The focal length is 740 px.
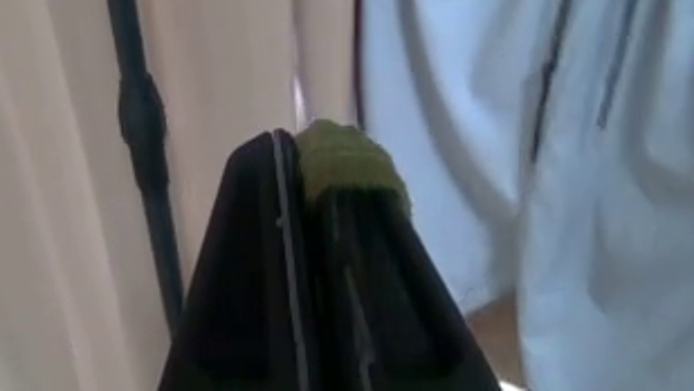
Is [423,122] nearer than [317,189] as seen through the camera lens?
No

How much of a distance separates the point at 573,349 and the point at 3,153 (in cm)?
62.2

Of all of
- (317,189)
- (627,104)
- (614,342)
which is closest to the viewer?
(317,189)

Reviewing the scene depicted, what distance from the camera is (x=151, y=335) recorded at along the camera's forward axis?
3.100 ft

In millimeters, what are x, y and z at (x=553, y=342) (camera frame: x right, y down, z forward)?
(208, 151, 797)

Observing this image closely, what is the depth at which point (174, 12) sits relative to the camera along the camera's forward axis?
2.271 ft

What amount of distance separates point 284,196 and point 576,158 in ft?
1.967

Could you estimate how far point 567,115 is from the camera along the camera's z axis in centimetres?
64.9

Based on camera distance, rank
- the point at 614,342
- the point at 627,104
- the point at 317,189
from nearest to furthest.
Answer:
the point at 317,189 → the point at 627,104 → the point at 614,342

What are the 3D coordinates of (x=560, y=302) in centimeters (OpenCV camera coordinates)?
(20.7, 10.6, 77.2)

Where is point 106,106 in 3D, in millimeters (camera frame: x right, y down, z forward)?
(-238, -88, 697)

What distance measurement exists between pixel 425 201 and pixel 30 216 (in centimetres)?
44.3

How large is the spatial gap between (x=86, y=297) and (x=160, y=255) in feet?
1.085

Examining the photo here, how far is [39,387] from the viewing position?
95.4 cm

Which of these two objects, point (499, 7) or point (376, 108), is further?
point (376, 108)

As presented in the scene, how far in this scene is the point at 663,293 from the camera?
2.269 ft

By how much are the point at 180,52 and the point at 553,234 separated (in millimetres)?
403

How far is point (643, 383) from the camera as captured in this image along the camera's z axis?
743mm

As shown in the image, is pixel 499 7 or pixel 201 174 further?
pixel 201 174

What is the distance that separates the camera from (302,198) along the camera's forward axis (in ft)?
0.367

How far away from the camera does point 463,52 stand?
0.688m

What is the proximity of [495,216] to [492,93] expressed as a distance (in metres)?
0.152

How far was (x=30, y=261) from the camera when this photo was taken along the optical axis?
827mm
